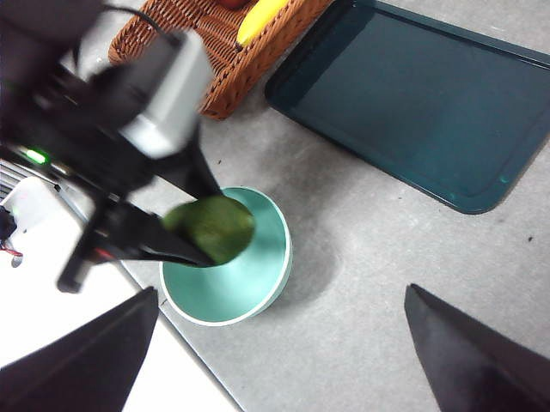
If a printed copy of the photo were rotated by 180 degrees twice, where would the dark flat tray at (412, 103) be, right or left?
[A] right [B] left
[A] right
If one sentence says the dark flat tray at (412, 103) is not left of centre and another says the dark flat tray at (412, 103) is not right of centre, which sentence is wrong, the second or the first?
[A] the first [B] the second
[B] the second
